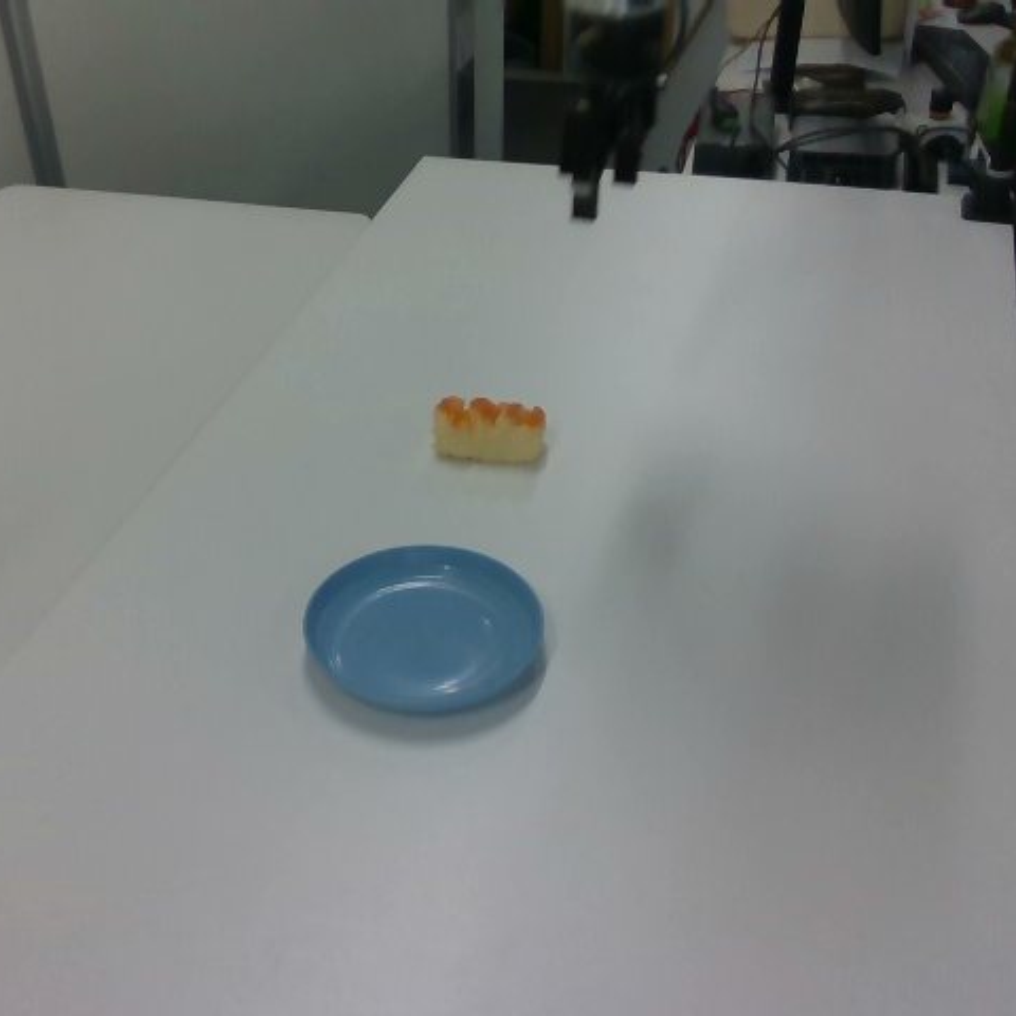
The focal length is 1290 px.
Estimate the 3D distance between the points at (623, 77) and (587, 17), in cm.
5.4
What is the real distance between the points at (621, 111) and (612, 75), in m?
0.035
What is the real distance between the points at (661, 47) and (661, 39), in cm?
0.7
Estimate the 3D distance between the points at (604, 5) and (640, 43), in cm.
4.4
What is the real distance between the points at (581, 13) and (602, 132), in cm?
9.4
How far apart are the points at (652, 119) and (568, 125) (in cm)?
14.2
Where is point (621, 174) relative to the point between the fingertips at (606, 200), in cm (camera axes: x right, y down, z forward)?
1.9, -2.9, 2.8
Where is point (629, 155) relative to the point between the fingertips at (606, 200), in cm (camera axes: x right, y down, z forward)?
2.3, -4.2, 1.4
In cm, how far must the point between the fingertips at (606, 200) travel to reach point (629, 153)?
5.1
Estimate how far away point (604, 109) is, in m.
1.038
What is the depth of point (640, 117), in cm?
109.0
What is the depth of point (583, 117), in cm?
102.1
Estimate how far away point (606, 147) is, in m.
1.051
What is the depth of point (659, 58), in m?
1.032
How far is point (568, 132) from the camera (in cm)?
103.2
